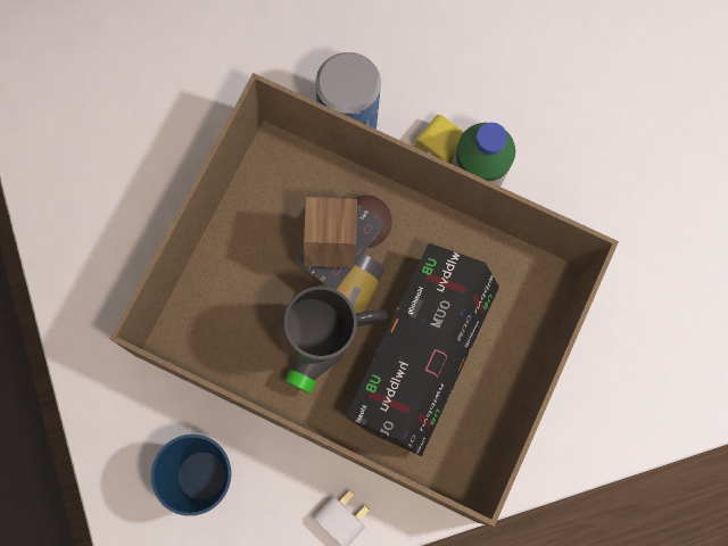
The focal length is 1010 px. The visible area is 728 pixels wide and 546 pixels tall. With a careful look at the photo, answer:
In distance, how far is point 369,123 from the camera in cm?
106.4

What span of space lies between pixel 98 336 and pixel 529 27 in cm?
59.5

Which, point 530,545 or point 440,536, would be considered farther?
point 530,545

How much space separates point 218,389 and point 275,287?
0.572 feet

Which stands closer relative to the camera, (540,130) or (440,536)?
(440,536)

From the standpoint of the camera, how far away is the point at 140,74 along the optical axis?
3.745 ft

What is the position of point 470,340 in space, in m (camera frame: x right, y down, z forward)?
(0.110, 0.070, 1.046)

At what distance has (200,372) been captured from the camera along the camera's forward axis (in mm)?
1069

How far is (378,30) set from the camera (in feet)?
3.81

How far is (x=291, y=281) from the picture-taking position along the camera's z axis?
1092mm

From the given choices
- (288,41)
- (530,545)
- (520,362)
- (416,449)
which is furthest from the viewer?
(530,545)

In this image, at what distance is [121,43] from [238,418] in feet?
1.46

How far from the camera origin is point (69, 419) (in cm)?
105.9

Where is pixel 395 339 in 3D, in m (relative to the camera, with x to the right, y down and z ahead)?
(0.031, 0.066, 1.011)

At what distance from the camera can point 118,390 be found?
3.497 ft

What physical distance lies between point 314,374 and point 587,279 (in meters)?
0.30

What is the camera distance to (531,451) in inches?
41.85

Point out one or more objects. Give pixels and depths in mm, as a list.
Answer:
- charger (340, 520): 1020 mm
- mug (321, 324): 1022 mm
- bottle (486, 151): 999 mm
- block (330, 232): 980 mm
